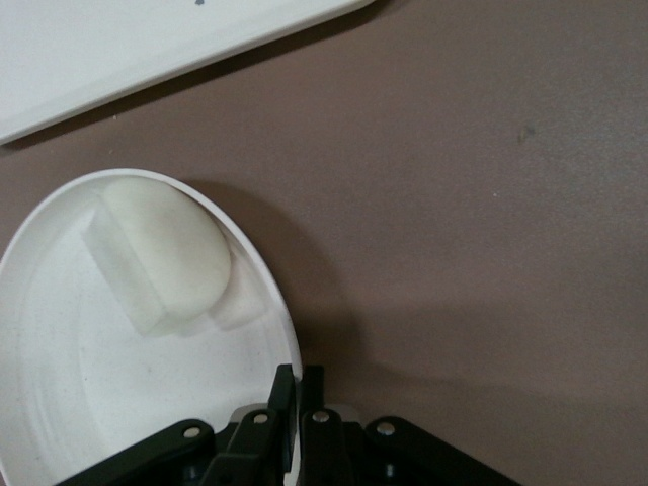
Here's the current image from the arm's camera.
The camera's distance to the spot at pixel x=551, y=265 comes out to six inches.
The camera is separated from the spot at pixel x=309, y=255 by seven inches.
The distance separating the spot at pixel x=342, y=21 and the spot at pixel x=633, y=437 is roughly eight inches.
The spot at pixel x=633, y=437 is at a depth of five inches.
The spot at pixel x=484, y=188 sits six inches from the camera.
The estimated depth of the spot at pixel x=361, y=462 from the camera is four inches.
